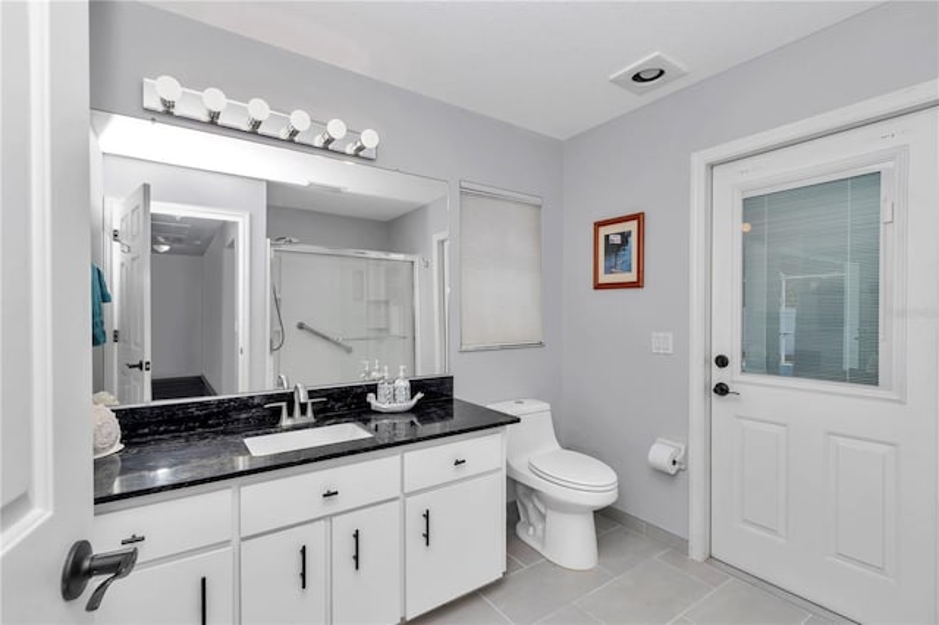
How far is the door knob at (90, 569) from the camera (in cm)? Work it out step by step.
Edges: (63, 564), (135, 564)
Real size ≈ 9.6 cm
Size in pixels = 135 − 63 = 72 px
Focal length ≈ 450 px
Depth = focal length × real size / size in pixels = 450 × 9.6 / 72 = 60.0 cm
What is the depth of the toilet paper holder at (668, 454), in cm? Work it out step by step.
Edges: (647, 457), (685, 457)
Real size ≈ 20.3 cm
Size in pixels = 685 − 647 = 38 px
Depth = focal length × real size / size in pixels = 450 × 20.3 / 38 = 240.4 cm
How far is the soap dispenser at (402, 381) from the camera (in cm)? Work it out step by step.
Edges: (400, 365), (403, 402)
Real size ≈ 18.6 cm
Size in pixels = √((403 − 400)² + (402 − 365)²) = 37 px
Depth = focal length × real size / size in pixels = 450 × 18.6 / 37 = 226.2 cm
